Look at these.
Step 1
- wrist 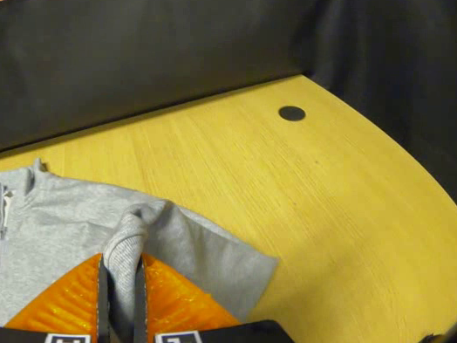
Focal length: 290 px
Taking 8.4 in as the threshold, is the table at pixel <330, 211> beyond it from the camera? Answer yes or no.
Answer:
Yes.
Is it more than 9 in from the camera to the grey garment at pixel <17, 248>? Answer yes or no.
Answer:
Yes.
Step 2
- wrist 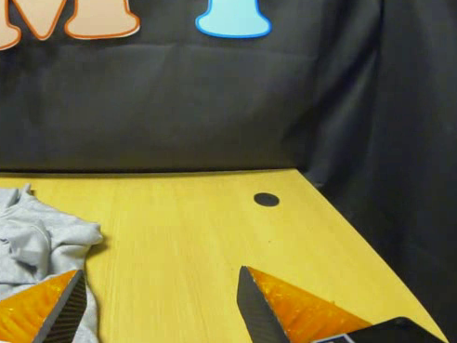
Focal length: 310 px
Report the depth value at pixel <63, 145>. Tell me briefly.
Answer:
23.2 in, roughly.
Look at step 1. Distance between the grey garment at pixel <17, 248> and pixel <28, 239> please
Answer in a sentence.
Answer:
They're about 1.0 in apart.
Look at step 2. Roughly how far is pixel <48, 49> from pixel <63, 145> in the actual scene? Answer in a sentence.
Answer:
It comes to 9.7 in.
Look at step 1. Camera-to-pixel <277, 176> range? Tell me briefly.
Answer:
Looks like 17.7 in.
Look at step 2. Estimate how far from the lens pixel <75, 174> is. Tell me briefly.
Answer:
25.6 in or so.
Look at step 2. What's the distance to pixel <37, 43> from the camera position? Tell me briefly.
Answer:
Maybe 18.0 in.
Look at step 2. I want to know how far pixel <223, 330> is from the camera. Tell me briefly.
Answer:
12.7 in, roughly.
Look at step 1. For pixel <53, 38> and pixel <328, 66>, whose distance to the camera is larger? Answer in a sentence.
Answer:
Pixel <328, 66> is further.
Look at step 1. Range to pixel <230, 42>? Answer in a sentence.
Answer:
The depth is 20.3 in.
